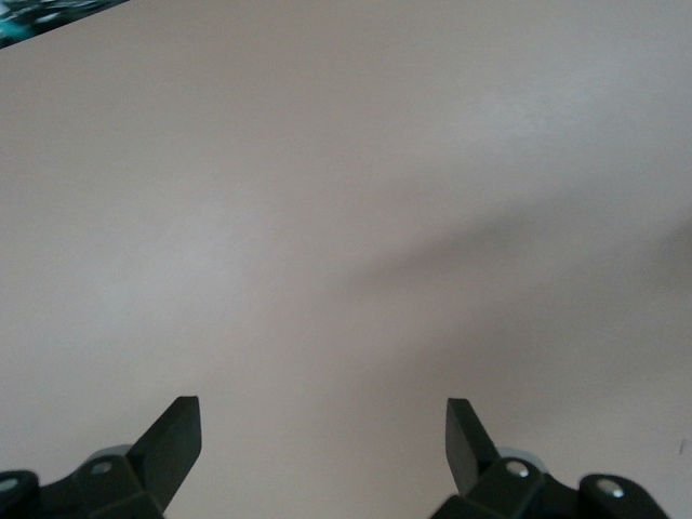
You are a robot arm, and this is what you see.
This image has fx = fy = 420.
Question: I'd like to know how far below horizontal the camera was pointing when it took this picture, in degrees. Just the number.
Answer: 84

